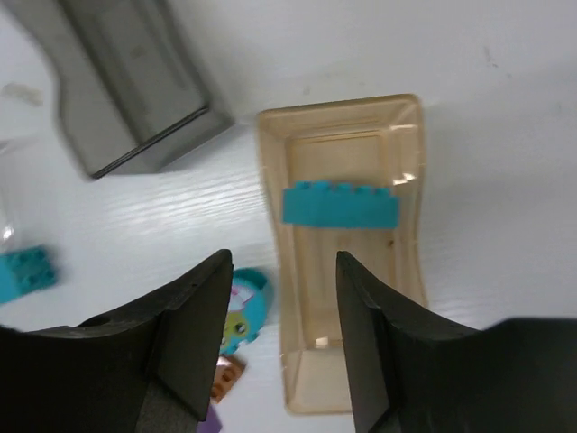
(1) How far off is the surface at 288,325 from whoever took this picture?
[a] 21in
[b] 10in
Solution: b
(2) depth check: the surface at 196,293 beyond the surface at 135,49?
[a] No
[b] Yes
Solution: a
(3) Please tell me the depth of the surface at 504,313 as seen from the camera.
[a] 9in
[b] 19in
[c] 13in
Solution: a
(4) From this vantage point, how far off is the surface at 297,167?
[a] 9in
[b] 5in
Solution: a
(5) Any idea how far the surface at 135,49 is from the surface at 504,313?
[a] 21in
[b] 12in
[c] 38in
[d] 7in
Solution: b
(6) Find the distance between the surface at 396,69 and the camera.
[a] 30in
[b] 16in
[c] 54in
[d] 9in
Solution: d
